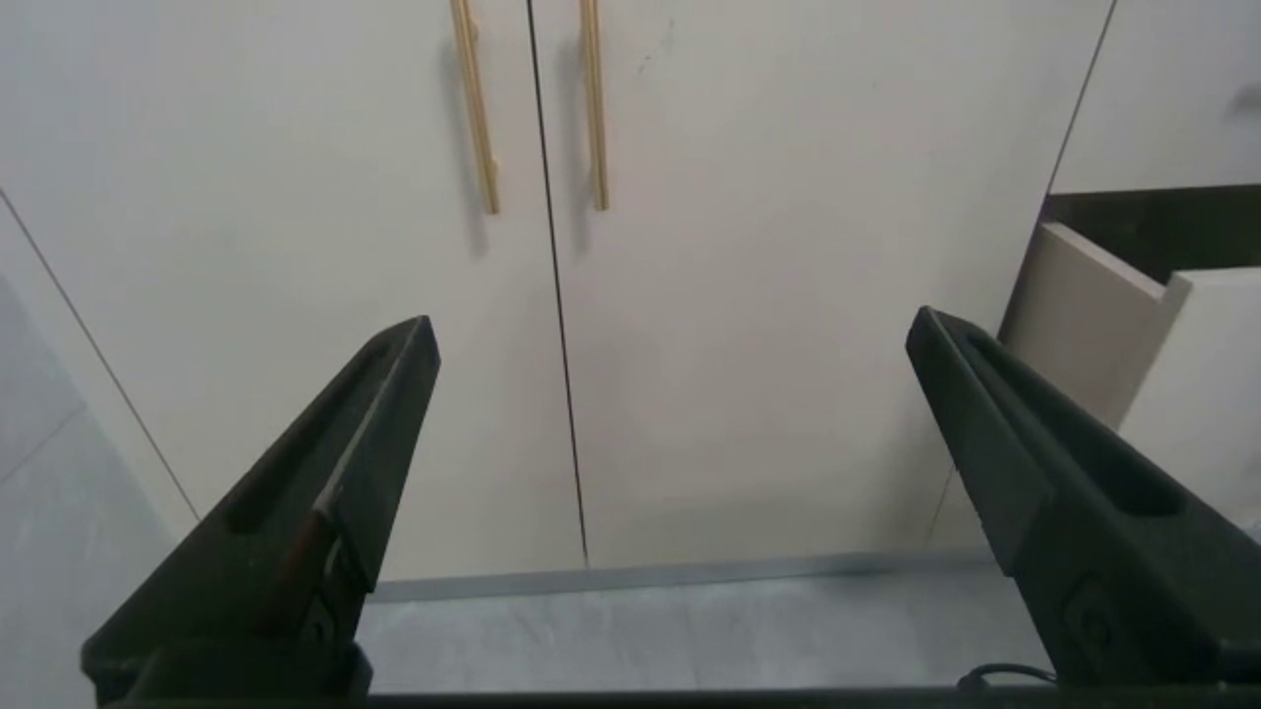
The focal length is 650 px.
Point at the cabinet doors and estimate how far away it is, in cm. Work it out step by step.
Location: (789, 298)
Edges: (562, 282), (1013, 282)
Span in the image = 1013 - 562 = 451 px
True span ≈ 39.6 cm
Depth = focal length · true span / span in the image = 650 · 39.6 / 451 = 57.1 cm
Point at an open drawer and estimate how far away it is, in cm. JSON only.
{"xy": [1096, 316], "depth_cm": 49.7}
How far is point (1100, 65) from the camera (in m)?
0.467
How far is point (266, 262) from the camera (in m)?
0.502
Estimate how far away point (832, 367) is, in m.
0.601
